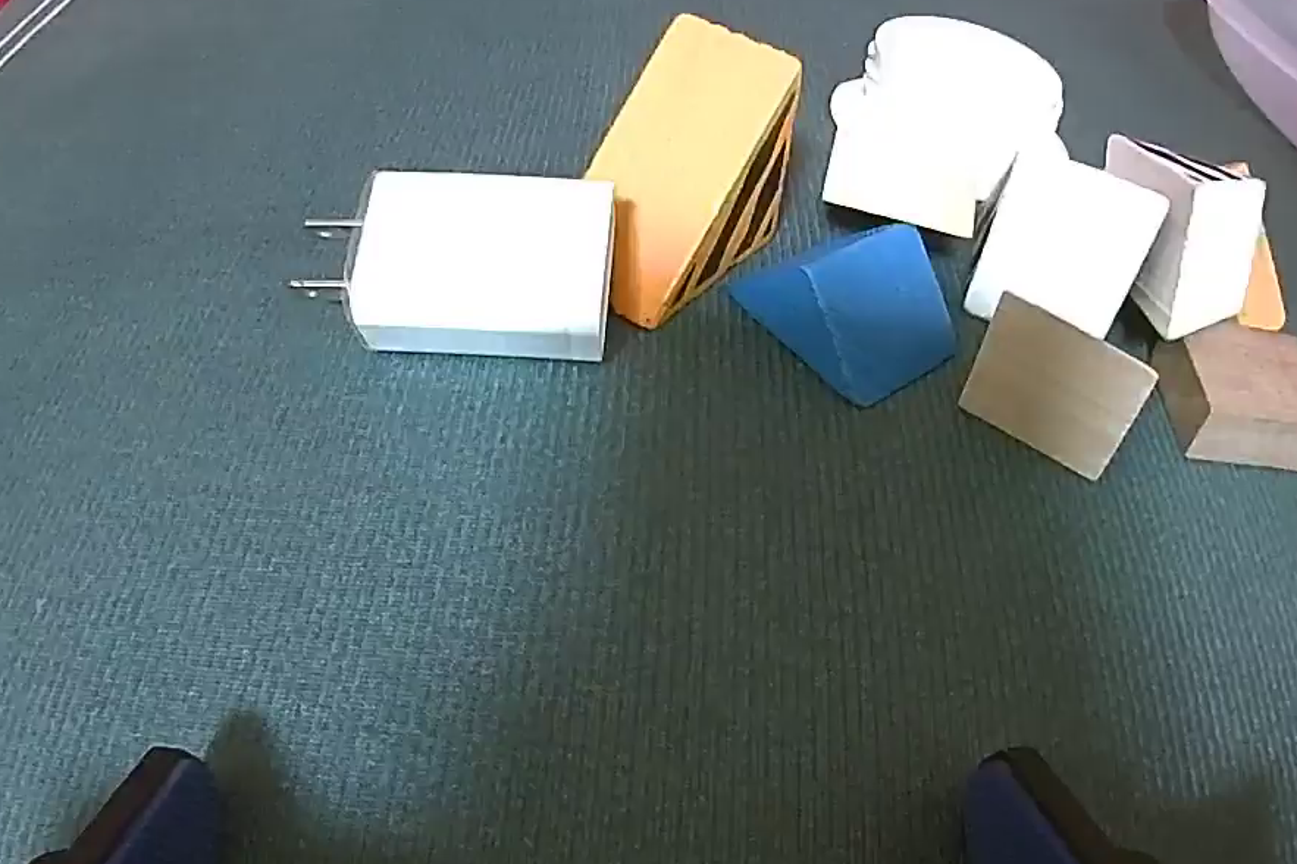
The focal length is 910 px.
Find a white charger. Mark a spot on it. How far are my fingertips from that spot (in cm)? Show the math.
Where the fingertips would meet: at (593, 727), depth ≈ 13.1 cm
White charger: at (456, 259), depth ≈ 13.9 cm
Ahead = object depth - fingertip depth = 13.9 - 13.1 = 0.8 cm
Right of the fingertips ≈ -2.2 cm
Down from the fingertips ≈ -7.2 cm
Total distance = √(ahead² + right² + down²) = √(0.8² + (-2.2)² + (-7.2)²) = 7.6 cm
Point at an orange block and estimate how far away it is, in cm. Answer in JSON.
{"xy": [692, 153], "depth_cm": 15.6}
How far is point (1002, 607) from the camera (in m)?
0.126
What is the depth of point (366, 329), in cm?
14.4
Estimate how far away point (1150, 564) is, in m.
0.129
